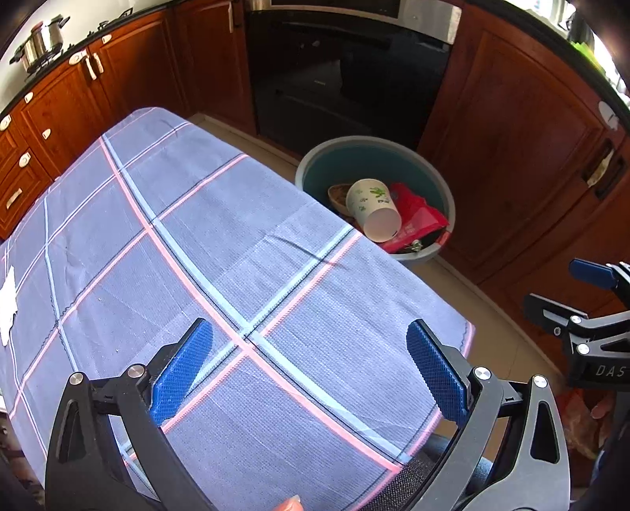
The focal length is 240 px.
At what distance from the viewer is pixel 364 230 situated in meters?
0.32

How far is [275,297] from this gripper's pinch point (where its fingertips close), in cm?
6.3

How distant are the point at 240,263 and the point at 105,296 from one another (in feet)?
0.49

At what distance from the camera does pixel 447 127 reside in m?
0.39

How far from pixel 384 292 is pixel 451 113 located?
0.42 m

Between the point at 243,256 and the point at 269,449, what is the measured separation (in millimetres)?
158

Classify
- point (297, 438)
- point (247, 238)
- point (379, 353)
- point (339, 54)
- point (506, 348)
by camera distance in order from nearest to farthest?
1. point (297, 438)
2. point (379, 353)
3. point (247, 238)
4. point (339, 54)
5. point (506, 348)

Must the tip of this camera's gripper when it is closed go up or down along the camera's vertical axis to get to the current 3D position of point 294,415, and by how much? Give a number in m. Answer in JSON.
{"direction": "down", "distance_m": 0.077}

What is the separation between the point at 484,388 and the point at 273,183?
24.3 cm

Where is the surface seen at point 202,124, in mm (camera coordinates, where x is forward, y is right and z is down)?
(1039, -554, -699)

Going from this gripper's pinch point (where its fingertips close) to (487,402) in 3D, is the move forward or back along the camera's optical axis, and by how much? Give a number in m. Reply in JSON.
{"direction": "back", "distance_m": 0.081}

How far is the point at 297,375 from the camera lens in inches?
6.30

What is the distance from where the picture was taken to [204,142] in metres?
0.28

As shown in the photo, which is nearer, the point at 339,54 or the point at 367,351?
the point at 367,351

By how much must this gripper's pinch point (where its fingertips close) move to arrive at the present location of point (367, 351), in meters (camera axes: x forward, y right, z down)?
(0.038, 0.044, 0.035)

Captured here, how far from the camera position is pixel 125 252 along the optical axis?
0.20 metres

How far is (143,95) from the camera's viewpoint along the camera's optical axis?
717 mm

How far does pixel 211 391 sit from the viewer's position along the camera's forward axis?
5.92 inches

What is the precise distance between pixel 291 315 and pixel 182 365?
10.9 centimetres

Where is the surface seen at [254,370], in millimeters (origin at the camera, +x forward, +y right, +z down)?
(161, -40, 83)

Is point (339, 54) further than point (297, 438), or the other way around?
point (339, 54)

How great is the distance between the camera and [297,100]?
621 mm

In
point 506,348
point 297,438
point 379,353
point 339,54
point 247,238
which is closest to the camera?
point 297,438

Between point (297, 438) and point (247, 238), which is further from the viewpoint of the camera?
point (247, 238)

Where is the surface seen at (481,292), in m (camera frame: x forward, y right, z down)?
(0.626, 0.553, 0.110)

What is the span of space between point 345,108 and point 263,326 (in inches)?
23.21

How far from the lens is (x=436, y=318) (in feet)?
0.59
